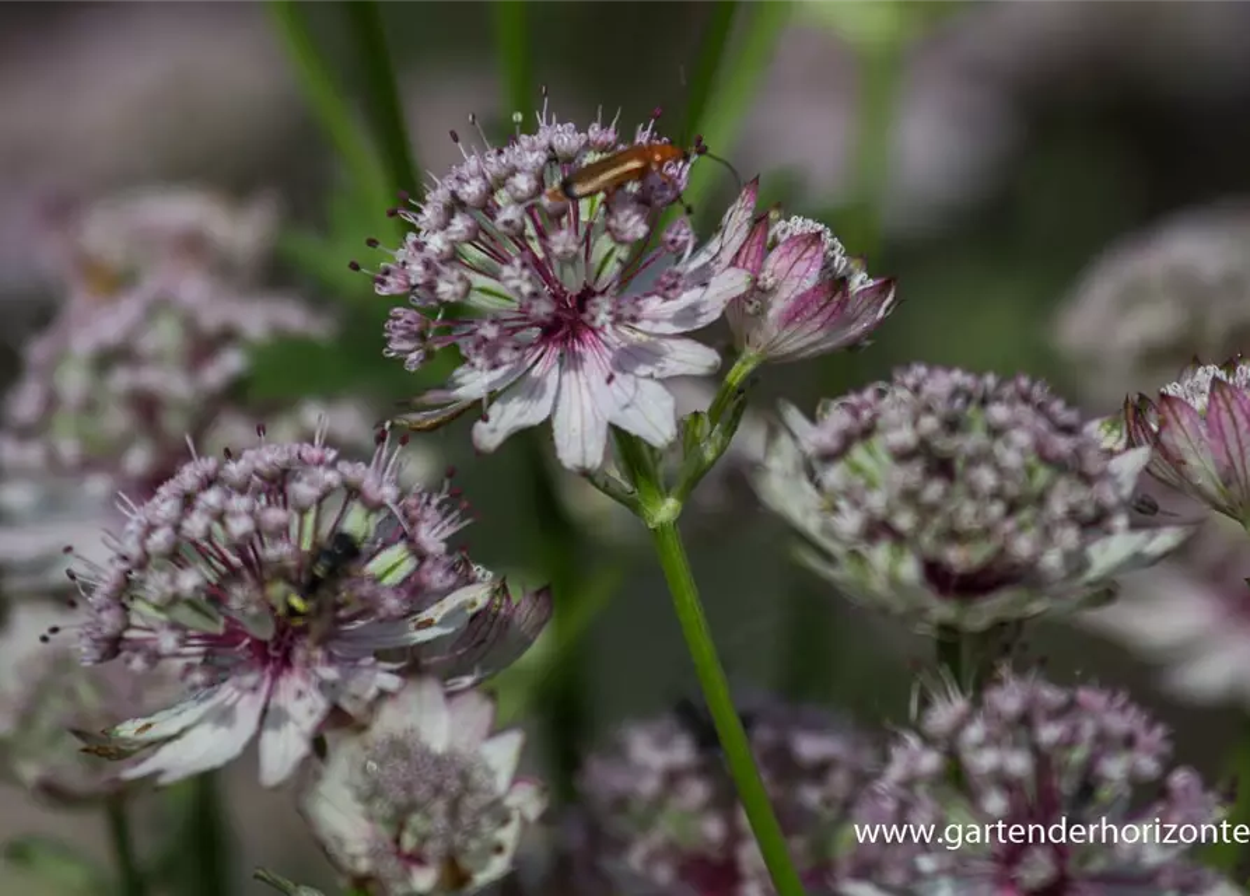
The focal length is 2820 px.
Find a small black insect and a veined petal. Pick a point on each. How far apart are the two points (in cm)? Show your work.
Small black insect: pixel (324, 573), depth: about 19.6 cm
Veined petal: pixel (209, 737), depth: about 19.7 cm
Offset in the image plane: about 1.4 cm
Depth offset = 19.7 - 19.6 = 0.1 cm
Distance = sqrt(offset in the image plane^2 + depth offset^2) = sqrt(1.4^2 + 0.1^2) = 1.4 cm
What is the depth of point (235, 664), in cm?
19.9
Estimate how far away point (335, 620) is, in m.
0.196
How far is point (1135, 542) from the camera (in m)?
0.201
